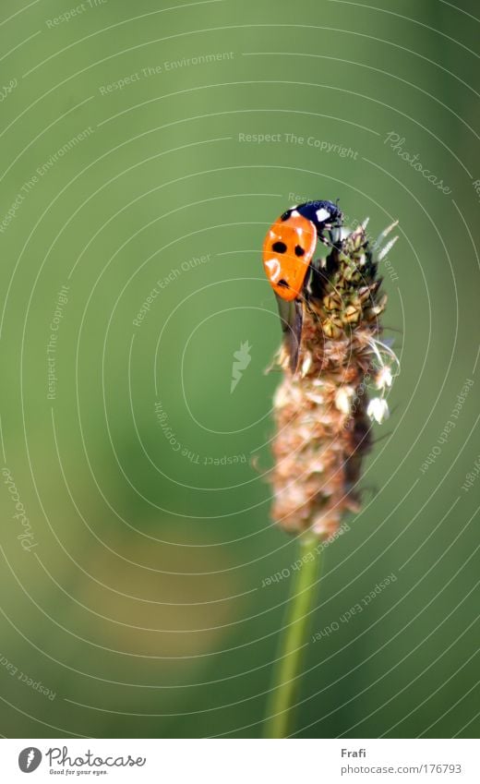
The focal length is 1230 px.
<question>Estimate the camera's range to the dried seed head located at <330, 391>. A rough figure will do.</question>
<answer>I'd estimate 7 centimeters.</answer>
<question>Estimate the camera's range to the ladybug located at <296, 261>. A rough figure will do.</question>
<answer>I'd estimate 7 centimeters.</answer>
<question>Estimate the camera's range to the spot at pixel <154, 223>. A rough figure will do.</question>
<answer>I'd estimate 9 centimeters.</answer>
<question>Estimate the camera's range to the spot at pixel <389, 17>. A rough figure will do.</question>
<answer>I'd estimate 9 centimeters.</answer>
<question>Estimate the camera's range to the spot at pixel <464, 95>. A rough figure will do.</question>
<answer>I'd estimate 9 centimeters.</answer>
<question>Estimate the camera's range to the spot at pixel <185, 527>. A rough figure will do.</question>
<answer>I'd estimate 8 centimeters.</answer>
